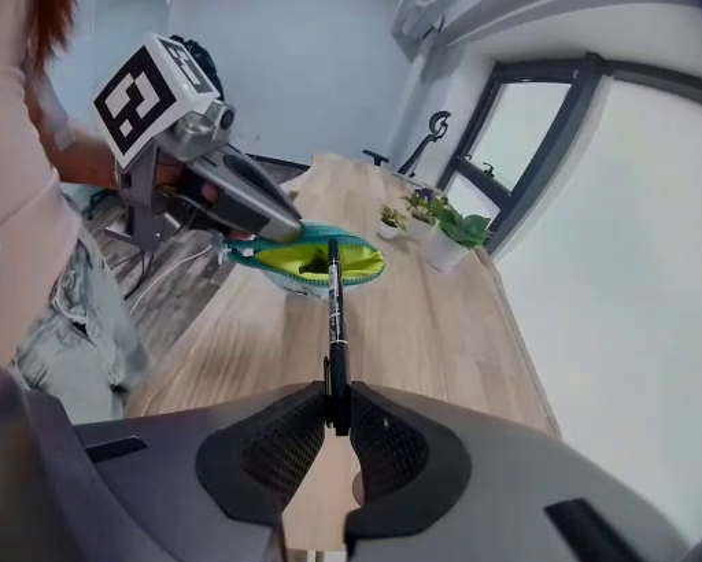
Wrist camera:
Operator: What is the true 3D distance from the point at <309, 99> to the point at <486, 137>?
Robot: 206.6 centimetres.
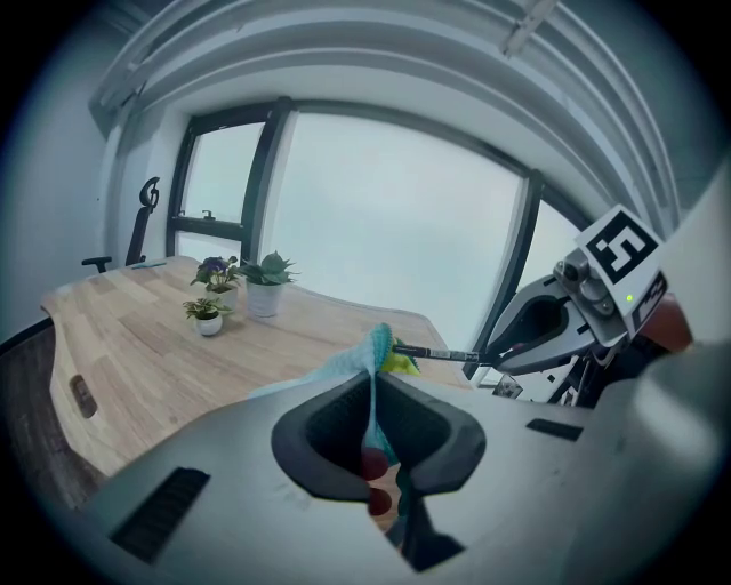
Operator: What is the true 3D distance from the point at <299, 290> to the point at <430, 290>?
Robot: 77.4 centimetres.
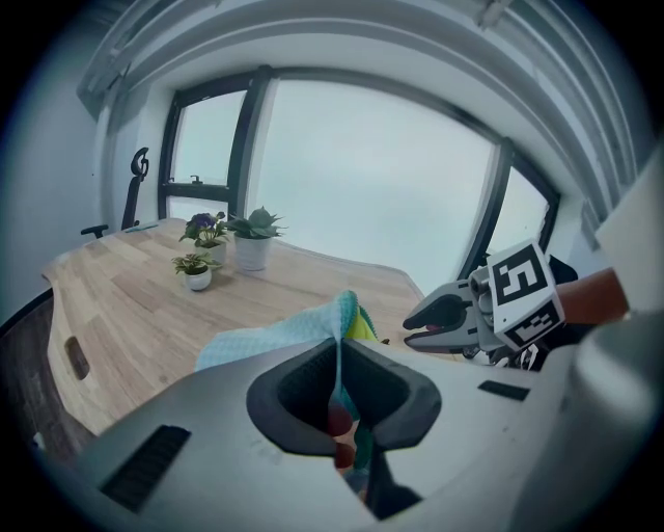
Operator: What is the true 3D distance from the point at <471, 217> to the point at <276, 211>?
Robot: 136.0 centimetres.
